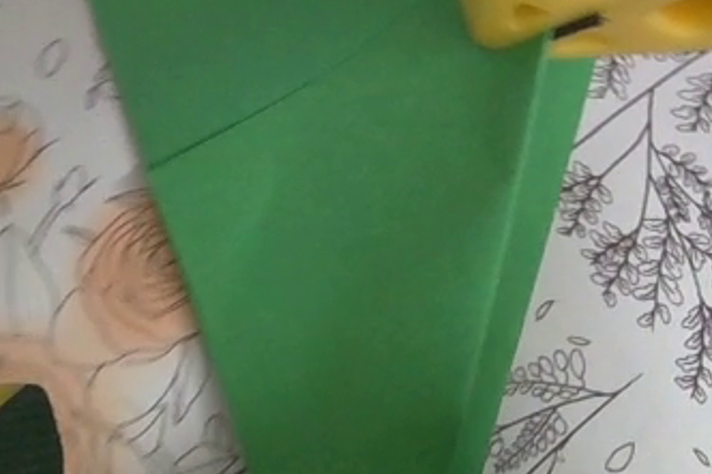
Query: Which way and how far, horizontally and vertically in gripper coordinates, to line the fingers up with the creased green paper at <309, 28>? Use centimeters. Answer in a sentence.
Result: To center the creased green paper at <309, 28> on the tool axis, the gripper moves 1.4 centimeters left and 2.2 centimeters up.
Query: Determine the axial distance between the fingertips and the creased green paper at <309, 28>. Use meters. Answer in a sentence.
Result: The forward offset of the creased green paper at <309, 28> from the gripper's fingertips along the approach axis is 0.068 meters.
